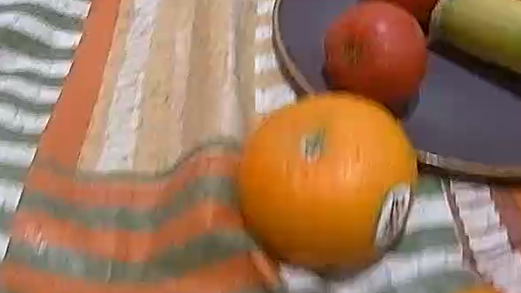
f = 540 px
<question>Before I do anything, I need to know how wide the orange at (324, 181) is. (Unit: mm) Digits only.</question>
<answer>59</answer>
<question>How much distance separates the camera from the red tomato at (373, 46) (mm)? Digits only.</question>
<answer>221</answer>
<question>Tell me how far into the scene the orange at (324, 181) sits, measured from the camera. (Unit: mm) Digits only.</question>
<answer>171</answer>
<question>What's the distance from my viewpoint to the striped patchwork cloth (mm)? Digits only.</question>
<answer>201</answer>
